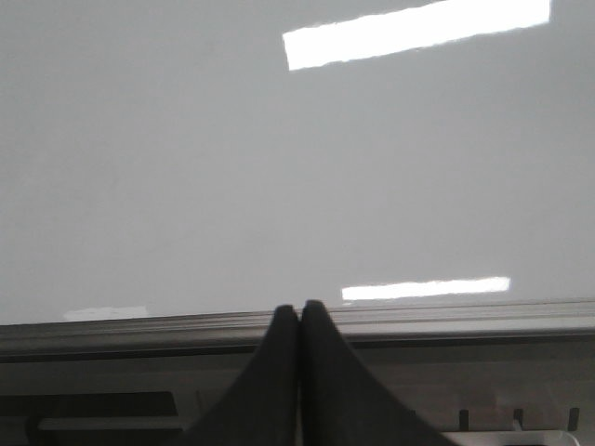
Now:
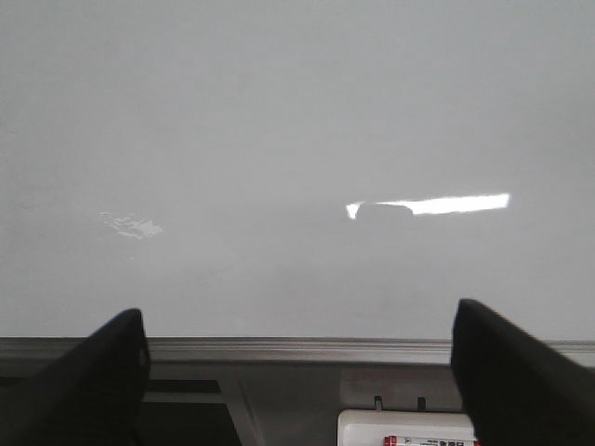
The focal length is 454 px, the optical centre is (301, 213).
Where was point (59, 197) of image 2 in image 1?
[11, 169]
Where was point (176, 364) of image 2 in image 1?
[119, 349]
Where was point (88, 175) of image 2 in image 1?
[45, 144]
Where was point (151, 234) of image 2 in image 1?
[104, 202]
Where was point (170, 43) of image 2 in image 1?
[141, 14]
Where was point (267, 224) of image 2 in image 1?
[230, 185]
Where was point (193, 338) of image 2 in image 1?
[142, 317]
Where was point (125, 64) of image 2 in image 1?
[94, 36]
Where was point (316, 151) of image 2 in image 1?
[284, 108]
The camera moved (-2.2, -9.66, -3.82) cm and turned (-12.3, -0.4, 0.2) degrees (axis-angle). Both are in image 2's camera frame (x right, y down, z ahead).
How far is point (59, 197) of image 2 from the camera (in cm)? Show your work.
Match in image 1: (11, 169)
Lens distortion: small
Corrected for the turn = (11, 169) rotated by (12.3, 0.4, -0.2) degrees = (2, 68)
Shift in y = 68 - 197 = -129 px
Pixels from centre = 68 - 213 = -145 px
Depth = (focal length × move down - pixels from centre × move ahead) / shift = (454 × (-9.66) - (-145) × (-3.82)) / (-129) = (-4385.64 - 553.9) / (-129) = -4939.54 / (-129) = 38.3 cm
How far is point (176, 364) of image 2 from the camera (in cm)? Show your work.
Match in image 1: (119, 349)
Lens distortion: small
Corrected for the turn = (119, 349) rotated by (12.3, 0.4, -0.2) degrees = (130, 248)
Shift in y = 248 - 364 = -116 px
Pixels from centre = 248 - 213 = 35 px
Depth = (focal length × move down - pixels from centre × move ahead) / shift = (454 × (-9.66) - 35 × (-3.82)) / (-116) = (-4385.64 - (-133.7)) / (-116) = -4251.94 / (-116) = 36.7 cm
